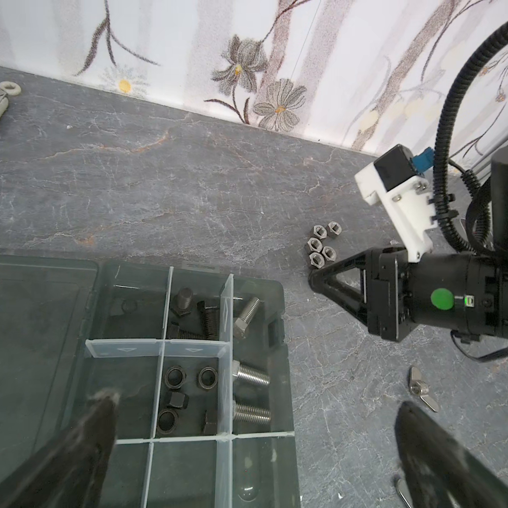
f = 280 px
### Distance from the end of the fingers to the silver screw at 244,373, please. In metres, please.
0.225 m

### Depth of the silver nut at 315,258 from the viewer, in metres?
0.435 m

### In which direction and by how much should the end effector translate sideways to align with the silver nut at 315,258, in metres?
0.096 m right

